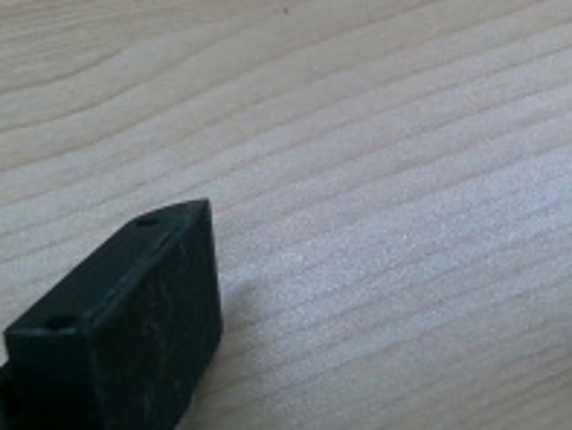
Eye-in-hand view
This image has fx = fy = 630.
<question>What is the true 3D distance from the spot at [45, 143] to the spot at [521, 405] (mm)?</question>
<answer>They're about 99 millimeters apart.</answer>
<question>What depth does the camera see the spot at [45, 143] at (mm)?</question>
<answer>The spot at [45, 143] sits about 130 millimeters away.</answer>
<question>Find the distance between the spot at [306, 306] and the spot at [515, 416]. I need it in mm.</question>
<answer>Estimated: 38 millimeters.</answer>
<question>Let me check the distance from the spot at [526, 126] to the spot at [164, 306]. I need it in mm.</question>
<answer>Estimated: 78 millimeters.</answer>
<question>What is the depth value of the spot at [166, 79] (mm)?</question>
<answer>Depth: 133 millimeters.</answer>
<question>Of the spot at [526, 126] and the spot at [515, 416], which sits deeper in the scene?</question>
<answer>The more distant is the spot at [526, 126].</answer>
